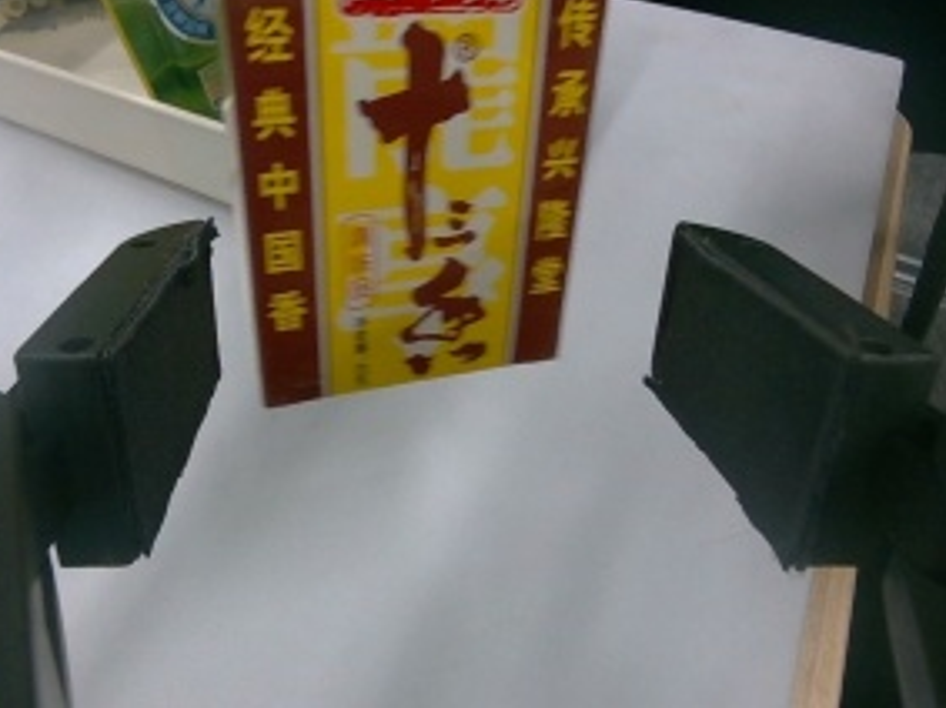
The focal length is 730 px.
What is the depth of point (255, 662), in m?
0.18
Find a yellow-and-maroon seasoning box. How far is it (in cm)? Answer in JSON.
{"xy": [412, 28], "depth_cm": 10.6}
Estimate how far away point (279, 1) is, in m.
0.10
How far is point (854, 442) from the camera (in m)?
0.06
